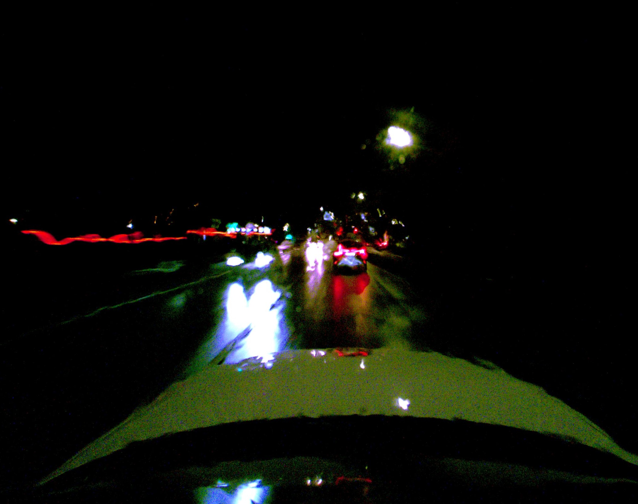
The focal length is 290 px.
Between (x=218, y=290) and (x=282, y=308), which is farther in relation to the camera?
(x=218, y=290)

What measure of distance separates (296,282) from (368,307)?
439cm

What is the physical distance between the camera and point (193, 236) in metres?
27.0

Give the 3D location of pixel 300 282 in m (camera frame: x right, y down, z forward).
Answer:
(-0.64, 1.09, 10.69)

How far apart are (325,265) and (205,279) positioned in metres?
5.08

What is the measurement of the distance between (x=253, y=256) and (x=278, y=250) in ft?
5.55

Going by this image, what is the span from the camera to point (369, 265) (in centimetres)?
1358

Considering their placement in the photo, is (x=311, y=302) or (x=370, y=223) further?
(x=370, y=223)

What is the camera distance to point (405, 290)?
8.86m

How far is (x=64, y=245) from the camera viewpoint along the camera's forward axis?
13133 mm

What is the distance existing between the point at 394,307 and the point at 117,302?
262 inches

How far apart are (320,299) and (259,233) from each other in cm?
6266

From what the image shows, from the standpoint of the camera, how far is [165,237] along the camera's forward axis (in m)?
21.5

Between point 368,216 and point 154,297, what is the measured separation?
32.4m

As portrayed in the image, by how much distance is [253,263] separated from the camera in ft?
44.1

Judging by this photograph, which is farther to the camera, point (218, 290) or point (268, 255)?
point (268, 255)

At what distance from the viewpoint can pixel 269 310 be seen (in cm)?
669

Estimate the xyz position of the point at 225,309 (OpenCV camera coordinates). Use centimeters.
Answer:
(-210, 128, 686)

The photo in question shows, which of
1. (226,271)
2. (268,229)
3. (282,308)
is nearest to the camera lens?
(282,308)

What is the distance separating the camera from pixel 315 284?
410 inches

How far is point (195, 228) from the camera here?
89.1 feet

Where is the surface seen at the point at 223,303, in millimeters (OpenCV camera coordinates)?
(-2307, 1244, 7421)

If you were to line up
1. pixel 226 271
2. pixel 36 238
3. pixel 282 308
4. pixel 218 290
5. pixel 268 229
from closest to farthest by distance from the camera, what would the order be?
pixel 282 308, pixel 218 290, pixel 36 238, pixel 226 271, pixel 268 229
